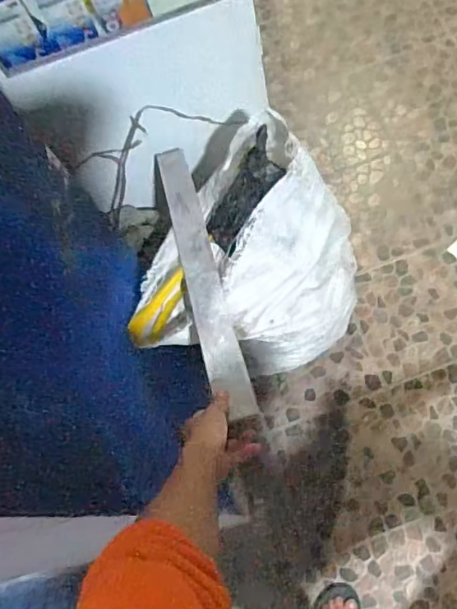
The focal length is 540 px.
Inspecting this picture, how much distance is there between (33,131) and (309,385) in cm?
85.2

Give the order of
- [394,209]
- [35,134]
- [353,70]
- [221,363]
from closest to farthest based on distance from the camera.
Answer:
[221,363] → [35,134] → [394,209] → [353,70]

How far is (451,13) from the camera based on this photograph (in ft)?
5.819

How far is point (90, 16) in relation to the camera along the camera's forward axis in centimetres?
89.4

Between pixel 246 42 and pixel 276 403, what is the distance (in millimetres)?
843

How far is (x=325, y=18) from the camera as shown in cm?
186.8

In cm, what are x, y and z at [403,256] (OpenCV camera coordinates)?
(49.5, -13.7, 149.2)

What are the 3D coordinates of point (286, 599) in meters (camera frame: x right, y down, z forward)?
(0.134, 0.687, 1.204)

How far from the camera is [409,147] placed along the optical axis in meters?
1.651

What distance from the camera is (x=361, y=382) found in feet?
4.367

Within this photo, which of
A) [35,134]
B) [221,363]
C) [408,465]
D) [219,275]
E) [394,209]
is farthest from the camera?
[394,209]

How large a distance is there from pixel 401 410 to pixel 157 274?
28.57 inches

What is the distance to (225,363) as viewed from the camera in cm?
78.6

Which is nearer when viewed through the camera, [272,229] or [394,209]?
[272,229]

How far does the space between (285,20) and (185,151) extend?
3.273ft

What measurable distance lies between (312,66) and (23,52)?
1.175m

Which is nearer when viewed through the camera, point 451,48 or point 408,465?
point 408,465

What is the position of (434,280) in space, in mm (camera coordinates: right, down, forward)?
(558, -65, 1417)

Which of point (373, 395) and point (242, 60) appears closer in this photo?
point (242, 60)

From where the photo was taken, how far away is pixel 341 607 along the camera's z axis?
1.183 meters

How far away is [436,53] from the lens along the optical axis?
67.72 inches

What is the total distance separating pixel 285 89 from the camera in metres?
1.803

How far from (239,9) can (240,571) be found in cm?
116.5
